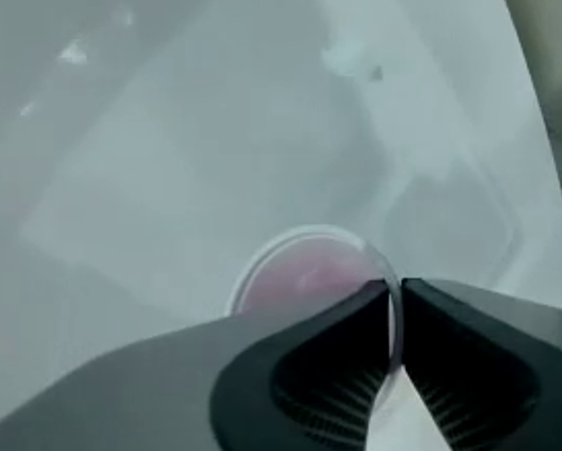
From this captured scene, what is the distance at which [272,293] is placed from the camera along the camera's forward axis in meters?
0.14

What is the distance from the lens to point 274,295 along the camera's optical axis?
14.1 cm

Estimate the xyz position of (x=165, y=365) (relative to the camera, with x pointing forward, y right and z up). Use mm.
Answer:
(82, -30, -35)

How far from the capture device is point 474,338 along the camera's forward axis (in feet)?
0.23

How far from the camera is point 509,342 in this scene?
6.1cm

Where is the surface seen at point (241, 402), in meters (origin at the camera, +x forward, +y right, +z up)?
(0.070, -0.010, -0.038)

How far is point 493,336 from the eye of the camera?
65 millimetres

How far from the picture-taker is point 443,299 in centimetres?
8.5

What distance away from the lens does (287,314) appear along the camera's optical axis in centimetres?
9.6

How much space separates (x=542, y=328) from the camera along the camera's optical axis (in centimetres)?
6.0

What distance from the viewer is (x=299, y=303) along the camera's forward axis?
102 millimetres

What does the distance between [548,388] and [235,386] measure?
66 mm

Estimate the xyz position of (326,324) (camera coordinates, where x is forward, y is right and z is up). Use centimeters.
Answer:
(8.7, 1.1, -2.7)
